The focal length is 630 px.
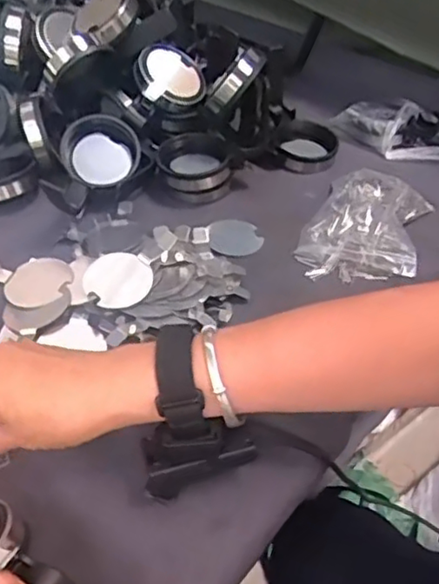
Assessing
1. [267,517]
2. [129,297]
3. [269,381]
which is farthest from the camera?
[129,297]

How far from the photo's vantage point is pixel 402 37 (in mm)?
821

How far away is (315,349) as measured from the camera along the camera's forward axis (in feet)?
1.16

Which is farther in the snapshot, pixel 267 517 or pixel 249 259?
pixel 249 259

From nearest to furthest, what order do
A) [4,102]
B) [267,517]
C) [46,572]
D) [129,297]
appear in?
[46,572] → [267,517] → [129,297] → [4,102]

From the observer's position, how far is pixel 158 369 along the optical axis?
1.213 feet

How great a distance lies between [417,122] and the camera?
2.362 ft

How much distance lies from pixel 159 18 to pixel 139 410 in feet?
1.42

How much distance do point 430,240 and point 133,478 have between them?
35.9 centimetres

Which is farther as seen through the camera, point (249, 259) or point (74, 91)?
point (74, 91)

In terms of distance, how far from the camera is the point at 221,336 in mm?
379

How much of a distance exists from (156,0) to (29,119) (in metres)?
0.27

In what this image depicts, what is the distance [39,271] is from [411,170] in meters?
0.40

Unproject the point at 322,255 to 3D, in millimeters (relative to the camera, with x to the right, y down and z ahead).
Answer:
(93, -32, 574)

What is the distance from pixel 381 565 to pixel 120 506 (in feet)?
0.70

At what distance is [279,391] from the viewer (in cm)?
36.3

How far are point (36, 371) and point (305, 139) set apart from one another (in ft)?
1.46

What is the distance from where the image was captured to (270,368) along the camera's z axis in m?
0.36

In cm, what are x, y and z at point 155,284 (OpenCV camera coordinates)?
(-5.1, -0.5, 52.2)

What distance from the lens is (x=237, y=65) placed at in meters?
0.60

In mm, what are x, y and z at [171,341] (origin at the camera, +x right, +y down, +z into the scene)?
(-29, 31, 390)

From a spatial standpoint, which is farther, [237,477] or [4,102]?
[4,102]

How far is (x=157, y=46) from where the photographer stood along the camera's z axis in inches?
26.56
